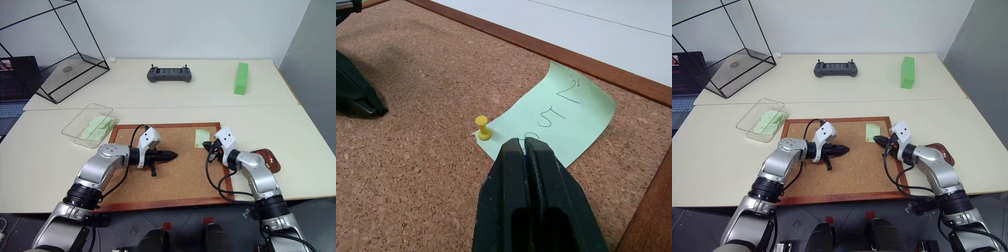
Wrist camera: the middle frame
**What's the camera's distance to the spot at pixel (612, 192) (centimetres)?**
~9.3 cm.

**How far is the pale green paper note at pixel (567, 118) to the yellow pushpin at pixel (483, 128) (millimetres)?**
~50 mm.

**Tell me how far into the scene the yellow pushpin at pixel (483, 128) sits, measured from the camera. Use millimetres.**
~112 mm.

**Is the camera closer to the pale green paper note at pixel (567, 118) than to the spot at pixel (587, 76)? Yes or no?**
Yes.

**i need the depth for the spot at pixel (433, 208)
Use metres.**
~0.093 m.

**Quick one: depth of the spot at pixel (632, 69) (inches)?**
~6.6 in.

